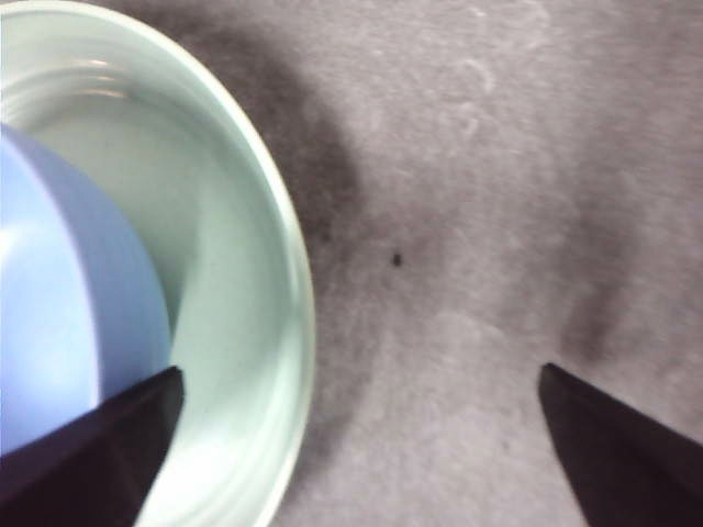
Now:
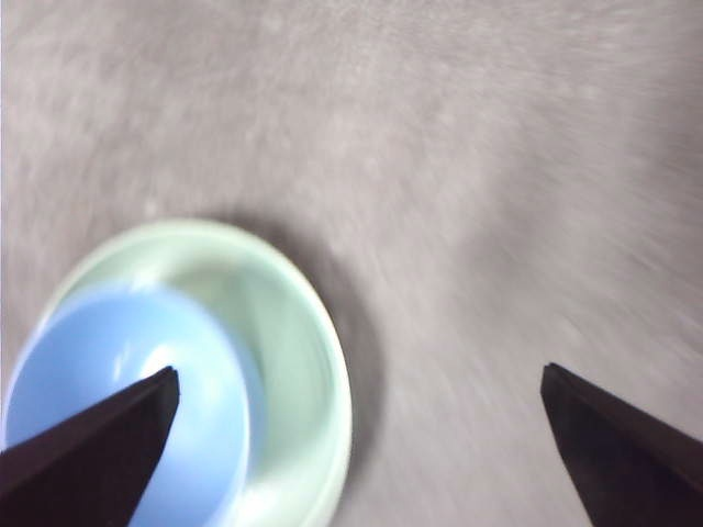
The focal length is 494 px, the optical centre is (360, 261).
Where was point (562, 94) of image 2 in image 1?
out of view
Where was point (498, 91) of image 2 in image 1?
out of view
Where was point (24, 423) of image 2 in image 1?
out of view
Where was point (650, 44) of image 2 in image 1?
out of view
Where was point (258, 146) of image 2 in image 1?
out of view
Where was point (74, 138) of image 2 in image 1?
out of view
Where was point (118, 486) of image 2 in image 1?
on the gripper
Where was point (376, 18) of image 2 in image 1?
out of view
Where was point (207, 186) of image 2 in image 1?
out of view
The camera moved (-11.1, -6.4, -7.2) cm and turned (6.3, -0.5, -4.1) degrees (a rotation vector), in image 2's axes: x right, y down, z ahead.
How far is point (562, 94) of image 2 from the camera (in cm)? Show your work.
Match in image 1: out of view, so can't triangulate
Depth by eye ≈ 24.6 cm
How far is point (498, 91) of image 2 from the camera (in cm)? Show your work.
Match in image 1: out of view, so can't triangulate
Depth by eye ≈ 25.5 cm
